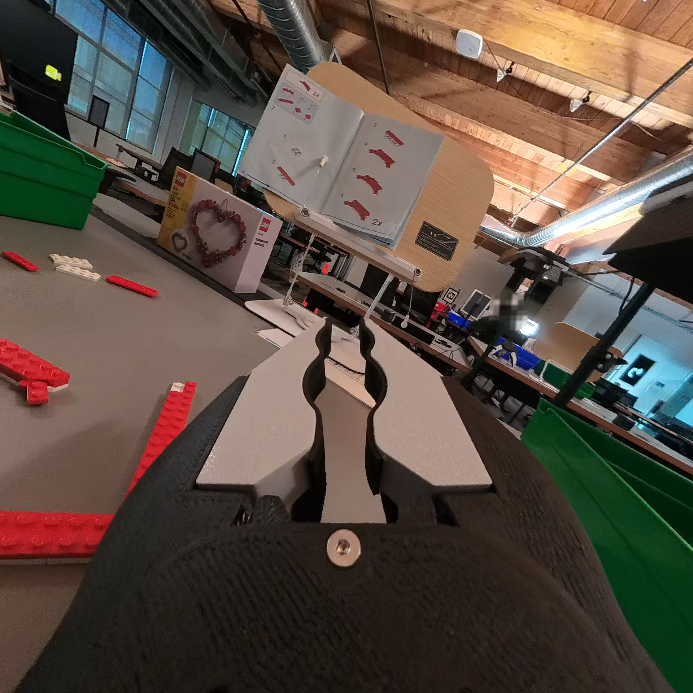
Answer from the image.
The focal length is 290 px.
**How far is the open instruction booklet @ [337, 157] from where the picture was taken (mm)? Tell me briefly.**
Looks like 433 mm.

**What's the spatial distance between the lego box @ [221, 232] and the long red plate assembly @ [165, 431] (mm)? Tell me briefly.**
Just about 401 mm.

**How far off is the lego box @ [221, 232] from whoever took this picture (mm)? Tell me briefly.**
483 mm, roughly.

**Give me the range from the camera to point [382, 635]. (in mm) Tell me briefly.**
The camera is 41 mm from point [382, 635].

